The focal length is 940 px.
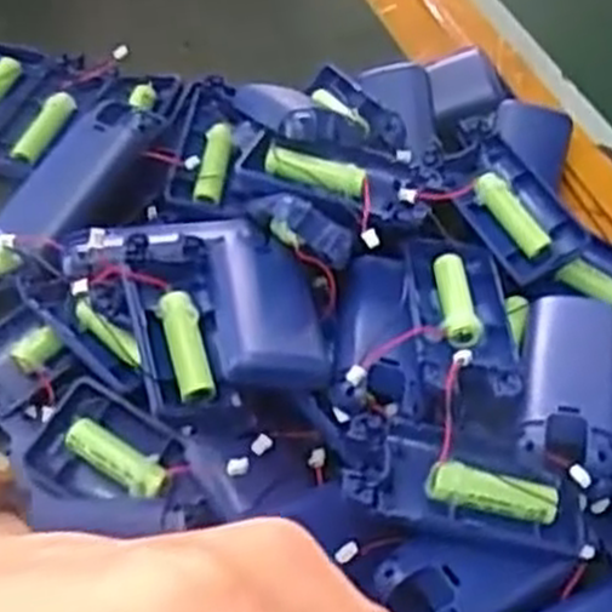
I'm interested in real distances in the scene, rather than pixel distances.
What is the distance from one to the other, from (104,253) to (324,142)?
115 mm

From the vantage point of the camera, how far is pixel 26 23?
677 millimetres

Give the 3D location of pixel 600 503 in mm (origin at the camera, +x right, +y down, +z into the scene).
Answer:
(124, 82, 398)

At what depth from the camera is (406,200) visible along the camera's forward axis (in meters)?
0.441

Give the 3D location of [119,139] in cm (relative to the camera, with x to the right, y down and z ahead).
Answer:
(-9.3, -8.5, 48.2)

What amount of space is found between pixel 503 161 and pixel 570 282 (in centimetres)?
7.2

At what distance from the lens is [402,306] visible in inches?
15.92

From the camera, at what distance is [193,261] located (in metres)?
0.444

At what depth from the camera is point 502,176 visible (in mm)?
469

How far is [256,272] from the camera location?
0.439 m

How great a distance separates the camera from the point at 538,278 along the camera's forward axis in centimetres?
43.8

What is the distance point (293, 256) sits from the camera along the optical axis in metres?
0.440

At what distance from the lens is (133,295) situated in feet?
1.393

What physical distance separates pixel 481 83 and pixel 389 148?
0.094 metres

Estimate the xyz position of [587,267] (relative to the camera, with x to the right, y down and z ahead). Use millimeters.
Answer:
(140, -19, 459)
